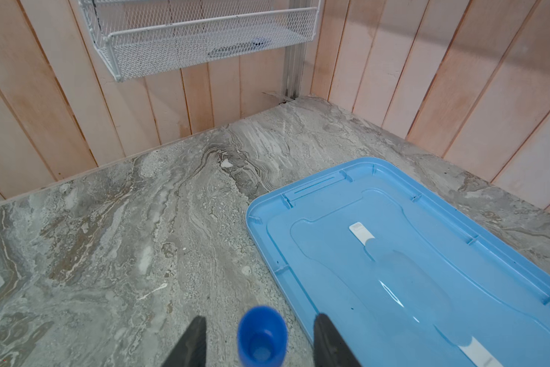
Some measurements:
**Question:** Relative to the blue lid @ column 467, row 333, is a leftward gripper move in the camera view a move toward or away from it?
[a] toward [b] away from
**Answer:** b

**Question:** Could the gripper sweep through the whole right half of the photo and hit the blue lid @ column 467, row 333?
[a] yes [b] no
**Answer:** a

